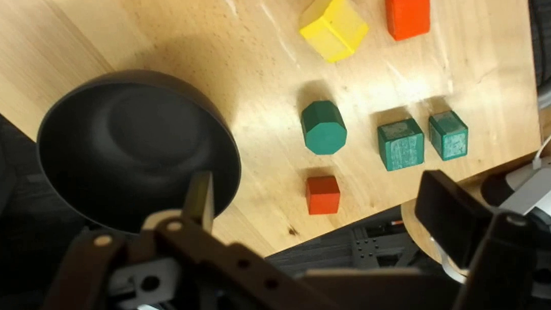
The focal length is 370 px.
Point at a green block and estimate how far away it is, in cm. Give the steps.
Position in the image: (401, 137)
Edge pixels: (396, 122), (407, 166)
Apparent size = √((407 − 396)² + (166 − 122)²) = 45 px
Physical size ≈ 4.8 cm
Depth = focal length × physical size / apparent size = 370 × 4.8 / 45 = 39.5 cm
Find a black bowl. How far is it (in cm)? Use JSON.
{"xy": [134, 132], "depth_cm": 36.8}
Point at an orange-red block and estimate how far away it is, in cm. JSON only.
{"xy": [414, 12], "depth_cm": 31.3}
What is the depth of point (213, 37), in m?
0.324
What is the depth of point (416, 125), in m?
0.382
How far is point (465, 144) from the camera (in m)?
0.385
